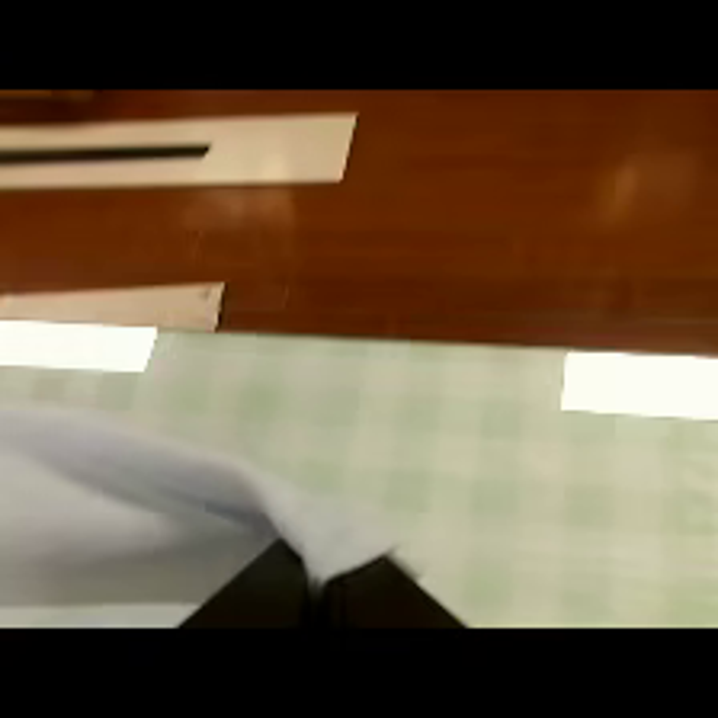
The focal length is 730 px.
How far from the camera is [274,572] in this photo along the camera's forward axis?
0.511 ft

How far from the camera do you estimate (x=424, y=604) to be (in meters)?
0.142
